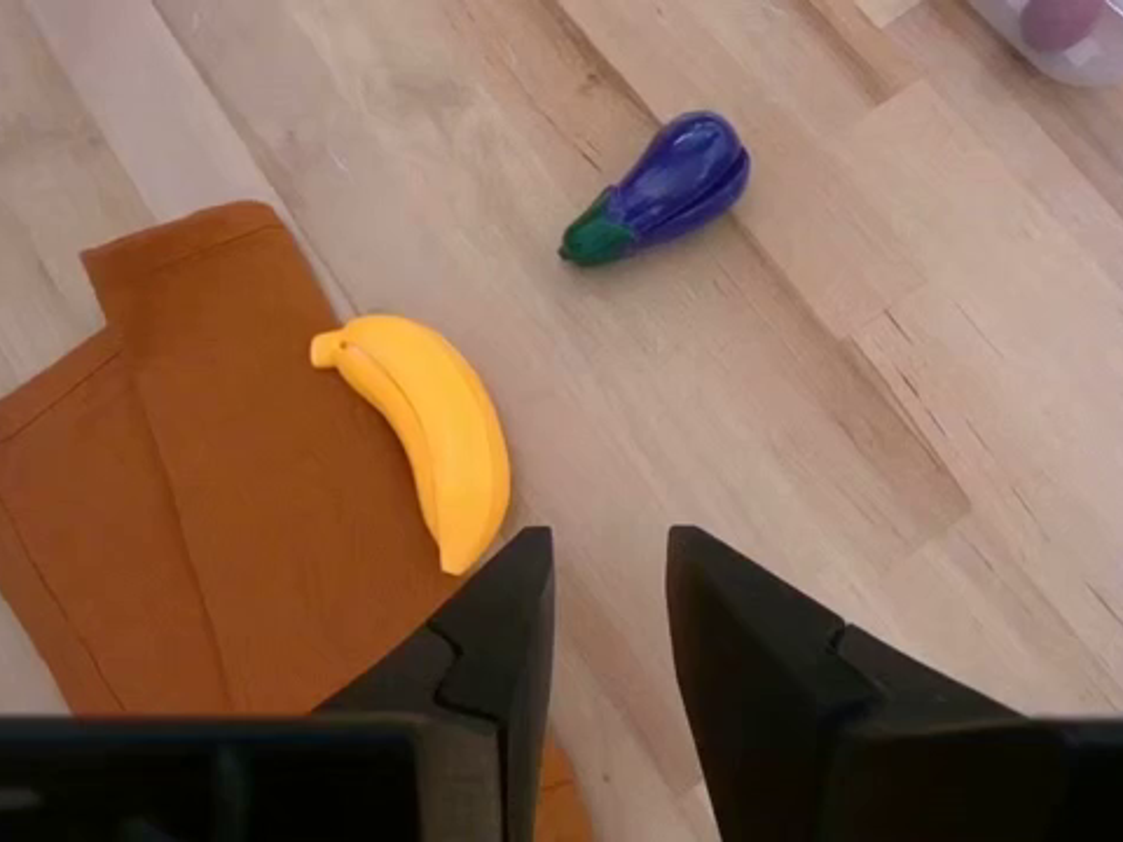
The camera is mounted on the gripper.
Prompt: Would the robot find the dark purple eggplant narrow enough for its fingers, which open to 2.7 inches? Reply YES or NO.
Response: YES

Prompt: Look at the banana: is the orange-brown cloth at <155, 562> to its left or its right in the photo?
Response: Left

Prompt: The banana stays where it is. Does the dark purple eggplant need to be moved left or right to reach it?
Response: Left

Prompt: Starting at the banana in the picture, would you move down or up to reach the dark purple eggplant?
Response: Up

